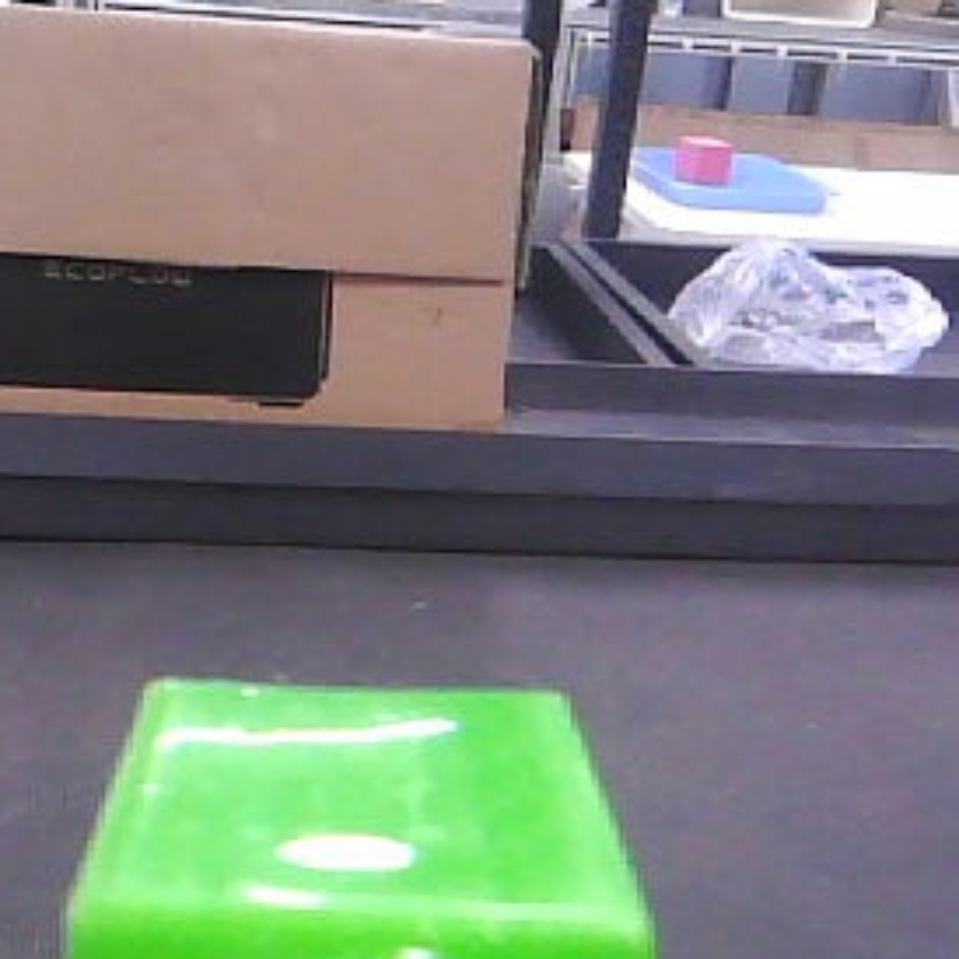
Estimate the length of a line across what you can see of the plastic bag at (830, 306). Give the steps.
Real span ≈ 24.8 cm
Edges: (681, 296), (943, 314)
Apparent span = √((943 - 681)² + (314 - 296)²) = 263 px
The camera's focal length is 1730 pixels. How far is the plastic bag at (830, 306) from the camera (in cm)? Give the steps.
Distance = focal length × real span / apparent span = 1730 × 24.8 / 263 = 163.1 cm
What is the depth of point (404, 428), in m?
0.952
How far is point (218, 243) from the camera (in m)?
0.920
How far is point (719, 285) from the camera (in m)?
1.708
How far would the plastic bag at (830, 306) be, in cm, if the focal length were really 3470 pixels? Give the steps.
Distance = focal length × real span / apparent span = 3470 × 24.8 / 263 = 327.2 cm
